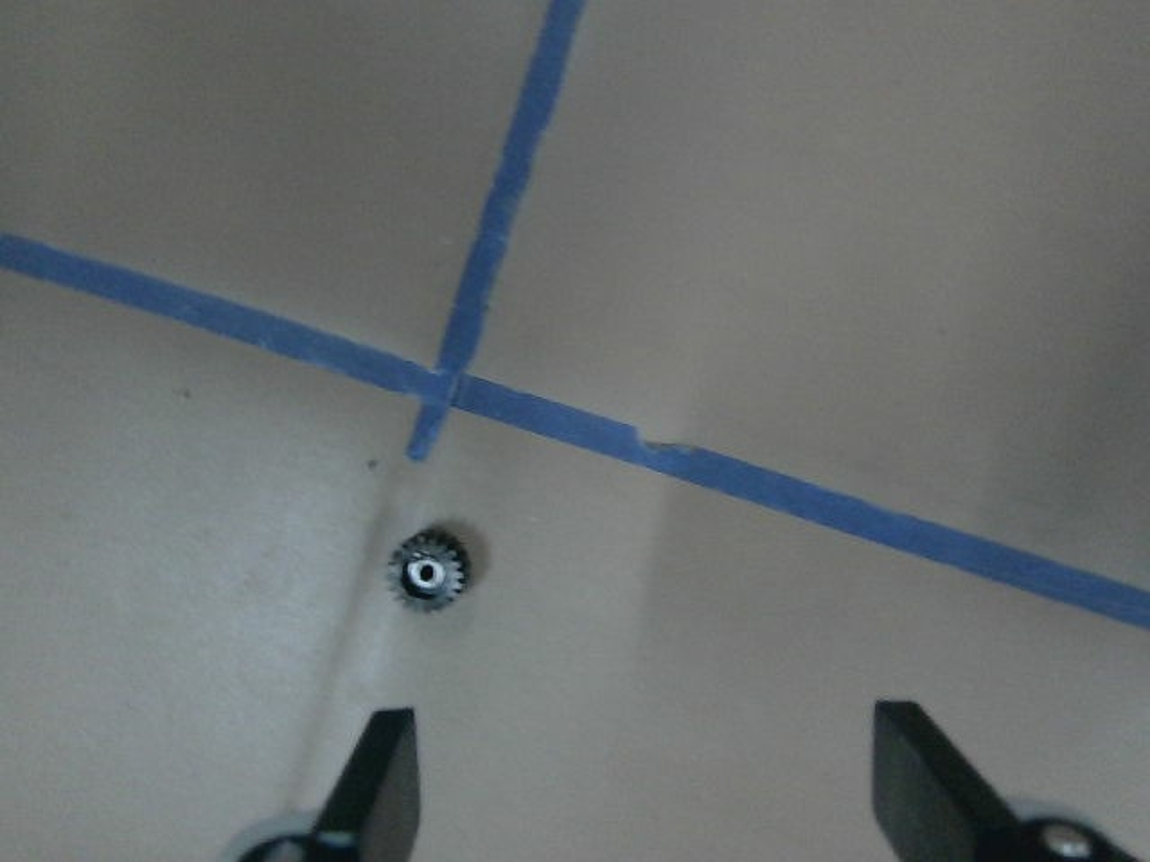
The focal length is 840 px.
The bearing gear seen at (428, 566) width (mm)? 24
